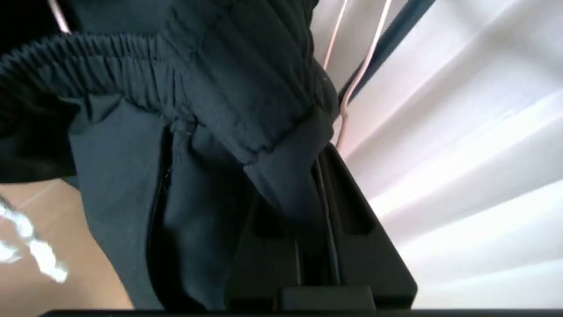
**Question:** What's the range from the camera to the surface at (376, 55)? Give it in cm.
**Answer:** 32.4

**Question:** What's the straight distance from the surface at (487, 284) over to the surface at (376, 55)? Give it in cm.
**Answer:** 81.1

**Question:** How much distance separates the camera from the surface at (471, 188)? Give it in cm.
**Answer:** 62.0

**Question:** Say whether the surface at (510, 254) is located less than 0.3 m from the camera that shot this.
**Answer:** No

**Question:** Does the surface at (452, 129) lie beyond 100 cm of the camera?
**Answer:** No

